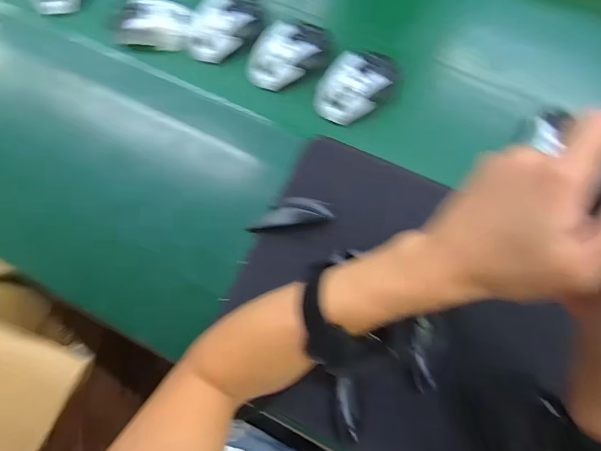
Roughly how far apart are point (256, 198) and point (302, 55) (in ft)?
0.627

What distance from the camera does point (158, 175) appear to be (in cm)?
43.5

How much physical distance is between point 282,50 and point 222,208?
0.217 metres

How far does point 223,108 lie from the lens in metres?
0.444

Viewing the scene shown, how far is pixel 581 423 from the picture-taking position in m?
0.257

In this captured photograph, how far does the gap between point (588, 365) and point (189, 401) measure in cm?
27.9

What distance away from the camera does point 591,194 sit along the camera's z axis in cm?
17.9

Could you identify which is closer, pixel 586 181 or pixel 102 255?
pixel 586 181

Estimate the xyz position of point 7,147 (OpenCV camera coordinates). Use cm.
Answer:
(-40.0, -10.7, 45.6)

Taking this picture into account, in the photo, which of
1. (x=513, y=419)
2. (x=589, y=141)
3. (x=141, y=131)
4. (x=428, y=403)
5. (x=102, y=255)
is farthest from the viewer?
(x=141, y=131)

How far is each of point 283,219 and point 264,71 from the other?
0.655ft

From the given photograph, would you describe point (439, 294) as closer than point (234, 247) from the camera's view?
Yes

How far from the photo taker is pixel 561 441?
0.895 ft

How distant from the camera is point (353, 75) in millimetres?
421

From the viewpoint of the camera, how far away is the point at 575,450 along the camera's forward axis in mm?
264

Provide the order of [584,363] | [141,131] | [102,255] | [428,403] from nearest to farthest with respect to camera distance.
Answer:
1. [584,363]
2. [428,403]
3. [102,255]
4. [141,131]

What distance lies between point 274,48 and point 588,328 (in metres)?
0.419

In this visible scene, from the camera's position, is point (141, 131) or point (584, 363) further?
point (141, 131)

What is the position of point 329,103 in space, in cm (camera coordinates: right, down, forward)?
(3.4, -15.2, 42.8)

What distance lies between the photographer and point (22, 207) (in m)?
0.409

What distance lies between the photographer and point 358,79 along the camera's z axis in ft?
1.378

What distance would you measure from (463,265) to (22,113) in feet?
1.907

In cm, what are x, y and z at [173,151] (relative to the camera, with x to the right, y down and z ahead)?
(-16.6, -9.7, 44.1)
